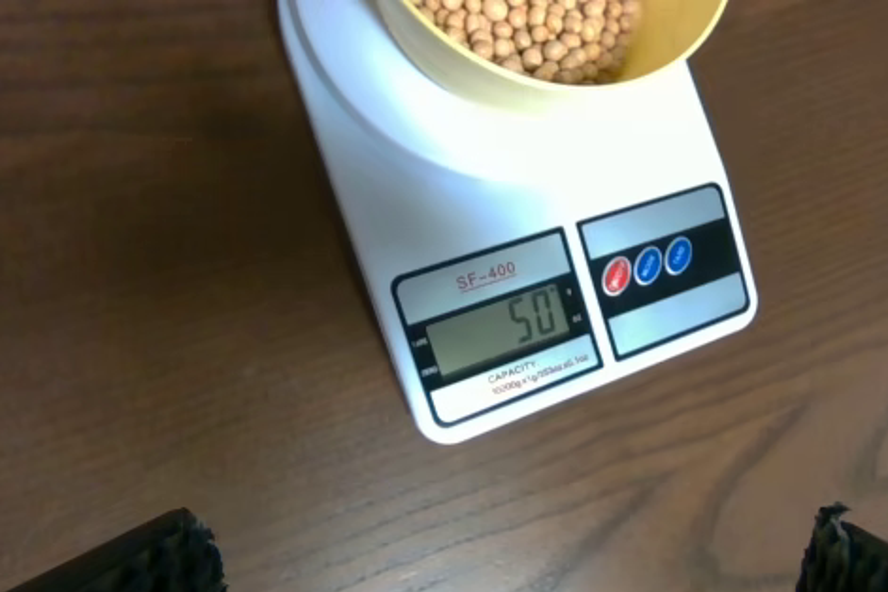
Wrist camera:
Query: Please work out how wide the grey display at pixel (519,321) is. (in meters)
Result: 0.018 m
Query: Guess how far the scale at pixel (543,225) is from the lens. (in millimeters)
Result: 225 mm
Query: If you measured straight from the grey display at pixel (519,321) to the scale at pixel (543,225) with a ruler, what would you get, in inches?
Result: 1.4 in
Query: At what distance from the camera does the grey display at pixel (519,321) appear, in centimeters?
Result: 22.3 cm
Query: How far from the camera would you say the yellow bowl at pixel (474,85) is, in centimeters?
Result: 17.8 cm
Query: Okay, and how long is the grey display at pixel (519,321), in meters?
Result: 0.050 m
